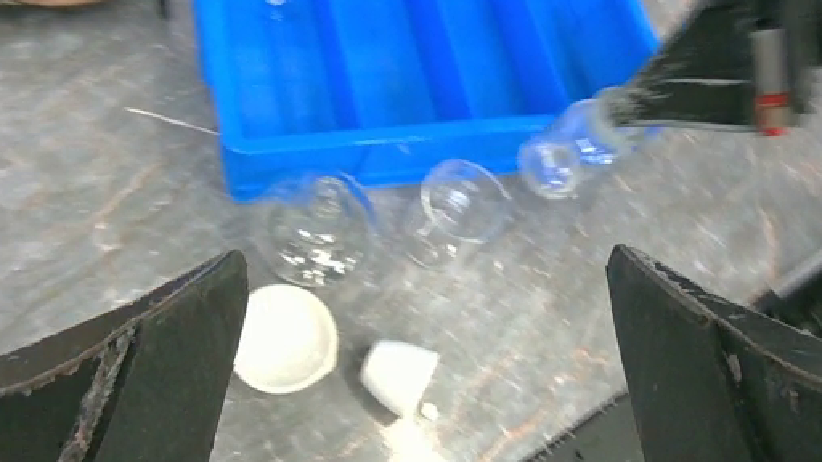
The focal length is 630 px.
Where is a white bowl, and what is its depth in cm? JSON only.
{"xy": [288, 348], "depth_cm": 38.3}
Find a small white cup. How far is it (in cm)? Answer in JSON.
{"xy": [398, 369], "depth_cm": 38.1}
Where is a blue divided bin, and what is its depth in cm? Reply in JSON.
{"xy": [381, 44], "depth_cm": 51.8}
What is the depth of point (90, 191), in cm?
40.1
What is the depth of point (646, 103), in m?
0.328
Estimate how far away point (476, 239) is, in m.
0.467
